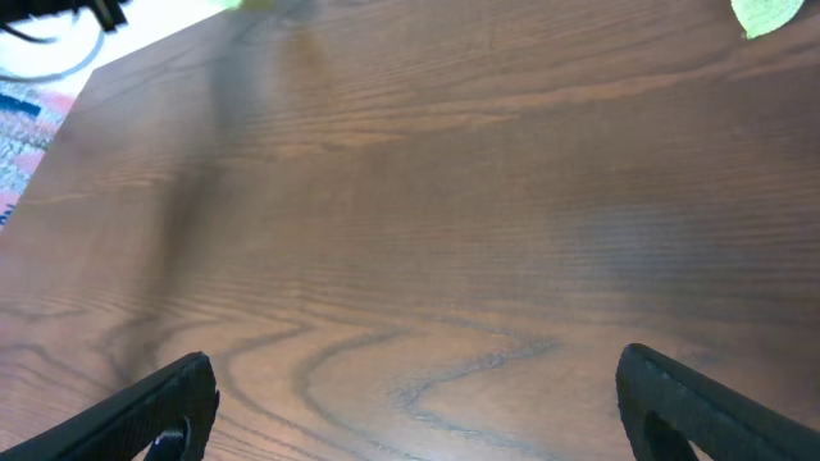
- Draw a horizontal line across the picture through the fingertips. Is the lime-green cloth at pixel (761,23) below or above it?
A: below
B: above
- B
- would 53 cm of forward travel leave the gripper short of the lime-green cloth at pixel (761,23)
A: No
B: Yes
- A
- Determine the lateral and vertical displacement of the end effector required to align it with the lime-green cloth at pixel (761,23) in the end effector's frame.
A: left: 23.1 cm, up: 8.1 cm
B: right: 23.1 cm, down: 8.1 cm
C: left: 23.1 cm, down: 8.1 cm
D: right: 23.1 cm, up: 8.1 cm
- D
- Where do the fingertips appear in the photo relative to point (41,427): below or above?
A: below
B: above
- B
